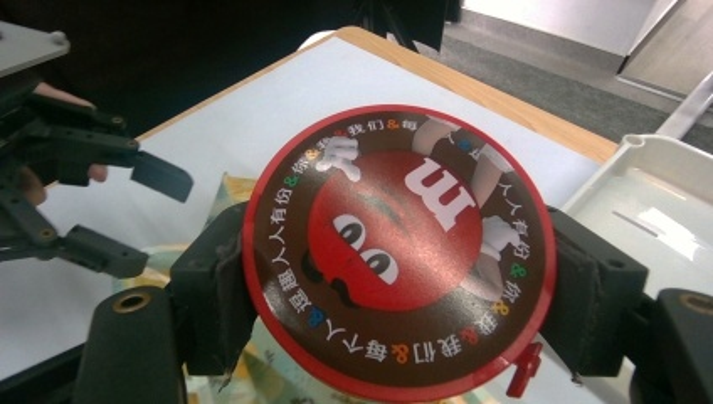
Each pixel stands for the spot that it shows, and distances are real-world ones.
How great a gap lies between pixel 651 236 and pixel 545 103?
127.5 cm

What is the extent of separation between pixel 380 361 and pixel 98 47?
121.4 cm

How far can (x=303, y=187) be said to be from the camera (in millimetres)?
82

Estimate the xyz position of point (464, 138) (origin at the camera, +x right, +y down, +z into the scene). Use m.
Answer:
(0.027, -0.015, 0.089)

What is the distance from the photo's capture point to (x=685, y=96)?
131.7 cm

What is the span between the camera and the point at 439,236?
0.256 ft

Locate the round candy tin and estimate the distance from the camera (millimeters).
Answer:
(399, 253), 76 millimeters

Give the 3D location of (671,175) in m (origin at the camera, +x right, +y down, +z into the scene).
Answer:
(0.276, -0.022, 0.317)

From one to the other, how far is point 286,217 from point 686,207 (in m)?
0.372

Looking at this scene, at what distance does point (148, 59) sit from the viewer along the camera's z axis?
1.054 m

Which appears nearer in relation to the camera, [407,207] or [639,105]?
[407,207]

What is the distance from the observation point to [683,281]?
269 millimetres

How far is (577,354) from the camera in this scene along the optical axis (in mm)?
73

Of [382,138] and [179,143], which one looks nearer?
[382,138]

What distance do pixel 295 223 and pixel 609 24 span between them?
1758mm

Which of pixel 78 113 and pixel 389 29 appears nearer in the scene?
pixel 78 113

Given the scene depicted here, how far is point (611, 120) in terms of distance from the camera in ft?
4.320

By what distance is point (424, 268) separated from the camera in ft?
0.246
